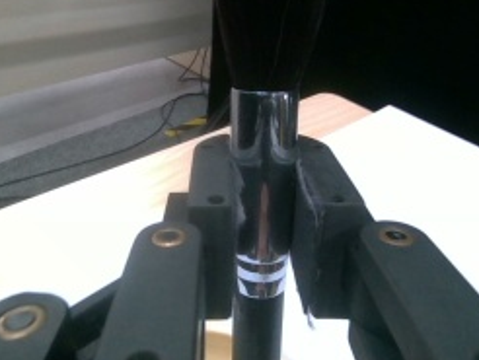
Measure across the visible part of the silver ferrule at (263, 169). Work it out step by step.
True span ≈ 4.5 cm
Edge pixels: (263, 92), (263, 296)
Span in the image = 296 - 92 = 204 px
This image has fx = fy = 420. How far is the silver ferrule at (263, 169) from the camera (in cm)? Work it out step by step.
Depth = focal length × true span / span in the image = 420 × 4.5 / 204 = 9.3 cm
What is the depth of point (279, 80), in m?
0.085
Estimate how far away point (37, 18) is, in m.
1.311
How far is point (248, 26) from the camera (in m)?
0.081
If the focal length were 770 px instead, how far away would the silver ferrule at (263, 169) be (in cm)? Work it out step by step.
Depth = focal length × true span / span in the image = 770 × 4.5 / 204 = 17.0 cm
